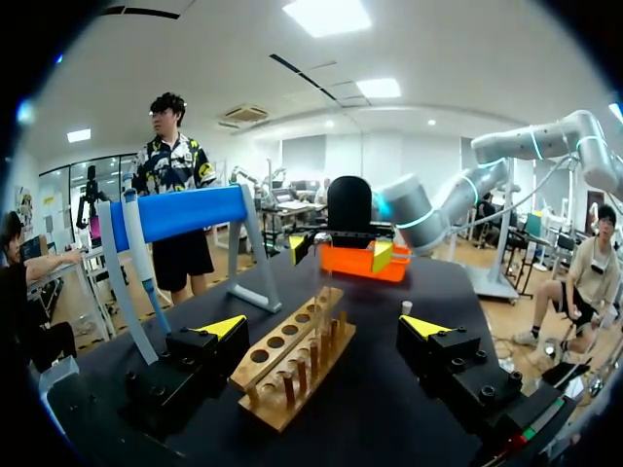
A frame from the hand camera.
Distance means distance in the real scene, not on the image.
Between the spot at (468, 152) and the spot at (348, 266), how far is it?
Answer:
Straight line: 5.41 meters.
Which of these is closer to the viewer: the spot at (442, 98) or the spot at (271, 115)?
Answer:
Closer: the spot at (442, 98)
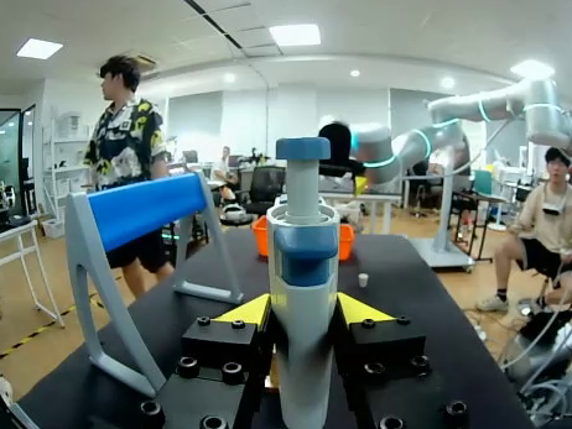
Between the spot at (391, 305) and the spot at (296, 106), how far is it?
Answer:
Straight line: 5.37 meters.
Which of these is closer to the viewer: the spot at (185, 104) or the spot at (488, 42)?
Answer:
Closer: the spot at (488, 42)
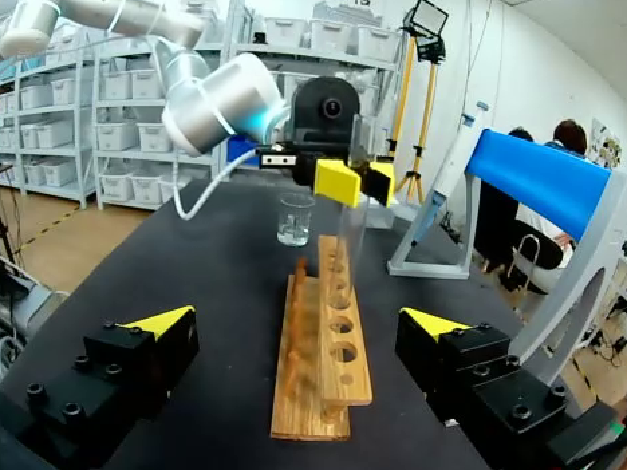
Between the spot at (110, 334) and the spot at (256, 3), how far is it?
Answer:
Straight line: 2.64 meters.
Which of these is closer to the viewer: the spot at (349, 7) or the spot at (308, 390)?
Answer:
Closer: the spot at (308, 390)
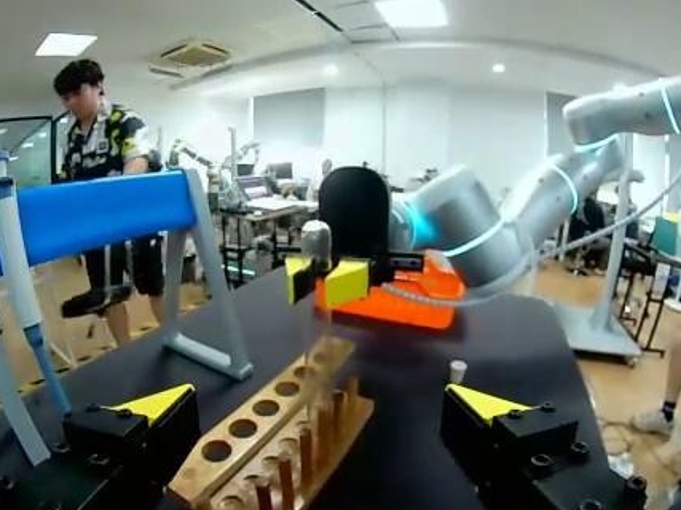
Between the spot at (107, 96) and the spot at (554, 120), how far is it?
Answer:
Straight line: 6.57 meters.
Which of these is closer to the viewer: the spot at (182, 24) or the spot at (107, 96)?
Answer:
Closer: the spot at (182, 24)
